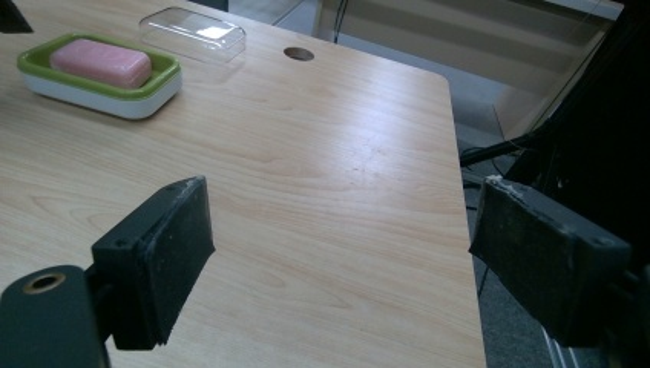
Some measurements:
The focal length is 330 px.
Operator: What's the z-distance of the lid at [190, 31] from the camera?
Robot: 452 mm
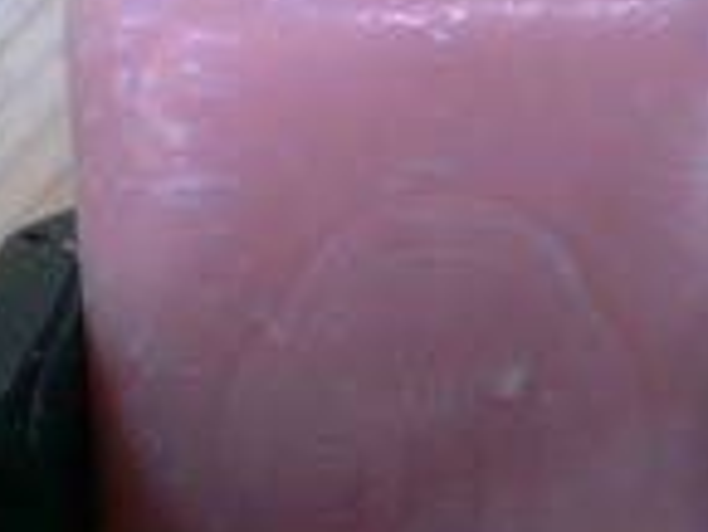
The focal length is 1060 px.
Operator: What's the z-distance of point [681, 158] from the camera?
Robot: 68 mm
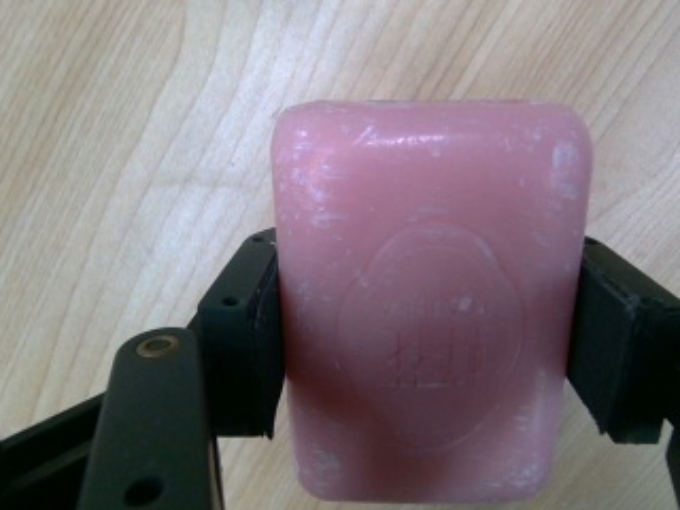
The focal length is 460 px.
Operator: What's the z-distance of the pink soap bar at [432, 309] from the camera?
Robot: 70 mm
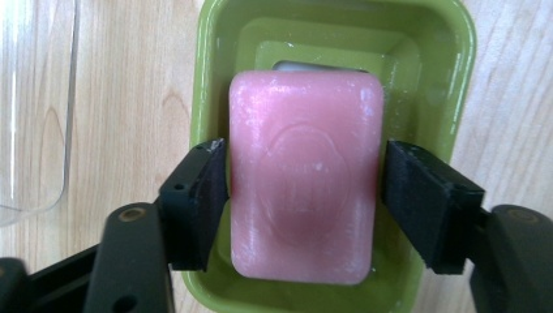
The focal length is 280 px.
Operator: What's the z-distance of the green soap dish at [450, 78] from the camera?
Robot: 94 mm
